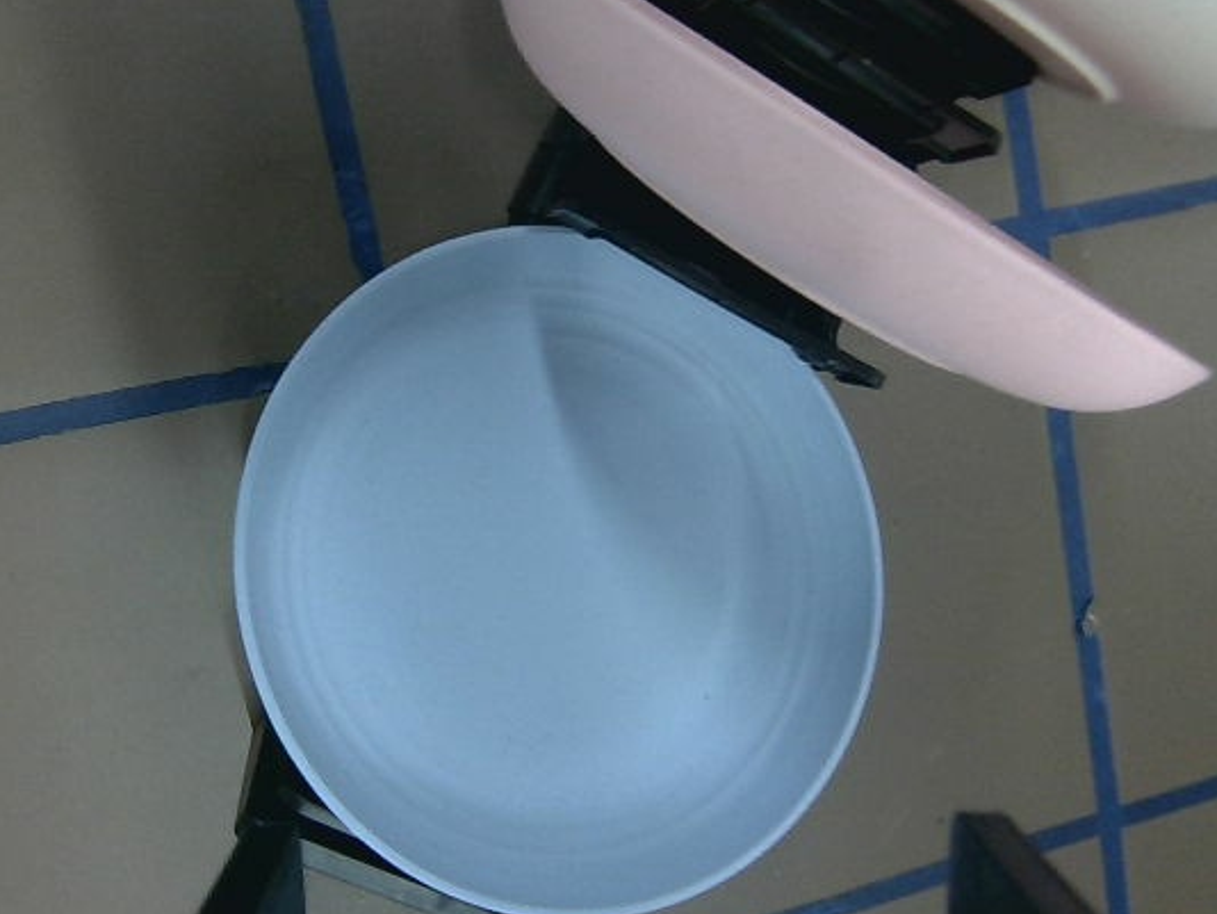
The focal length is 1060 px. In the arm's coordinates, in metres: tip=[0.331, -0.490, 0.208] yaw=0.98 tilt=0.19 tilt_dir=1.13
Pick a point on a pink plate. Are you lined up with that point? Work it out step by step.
Pink plate: at (826, 190)
Going straight down, the gripper lands at: (471, 602)
Gap right in the image ≈ 0.046 m
Gap up in the image ≈ 0.102 m
Image right, in the arm's axes = (cos(yaw), sin(yaw)) = (cos(0.98), sin(0.98)) = (0.557, 0.830)
Image up, in the arm's axes = (-sin(yaw), cos(yaw)) = (-0.830, 0.557)
Move = gap right × image right + gap up × image up = 0.046 × (0.557, 0.830) + 0.102 × (-0.830, 0.557) = (-0.059, 0.095) m
New position = tip + move = (0.331, -0.490) + (-0.059, 0.095) = (0.272, -0.395) m
Distance to move = √((-0.059)² + 0.095²) = 0.112 m
Lined up (within 0.02 m)? 0.112 ≥ 0.02, so no
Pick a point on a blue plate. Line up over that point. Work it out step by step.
Blue plate: at (550, 577)
Going straight down, the gripper lands at: (471, 602)
Gap right in the image ≈ 0.026 m
Gap up in the image ≈ 0.006 m
Image right, in the arm's axes = (cos(yaw), sin(yaw)) = (cos(0.98), sin(0.98)) = (0.557, 0.830)
Image up, in the arm's axes = (-sin(yaw), cos(yaw)) = (-0.830, 0.557)
Move = gap right × image right + gap up × image up = 0.026 × (0.557, 0.830) + 0.006 × (-0.830, 0.557) = (0.010, 0.025) m
New position = tip + move = (0.331, -0.490) + (0.010, 0.025) = (0.341, -0.465) m
Distance to move = √(0.010² + 0.025²) = 0.027 m
Lined up before the move (within 0.02 m)? 0.027 ≥ 0.02, so no
